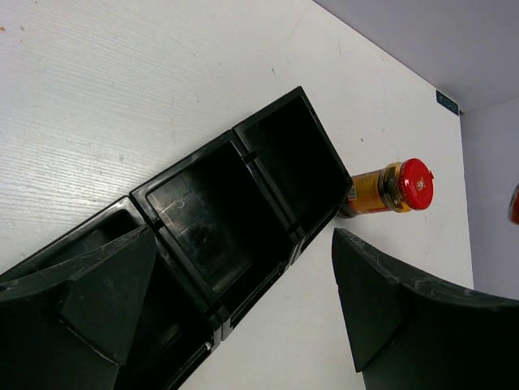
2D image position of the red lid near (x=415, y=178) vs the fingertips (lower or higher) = higher
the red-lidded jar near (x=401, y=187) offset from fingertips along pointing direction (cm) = 17.3
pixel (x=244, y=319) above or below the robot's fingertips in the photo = below
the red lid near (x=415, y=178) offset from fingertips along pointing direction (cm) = 18.6
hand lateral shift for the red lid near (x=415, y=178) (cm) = 20.4 to the right
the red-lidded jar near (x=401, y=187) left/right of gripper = right
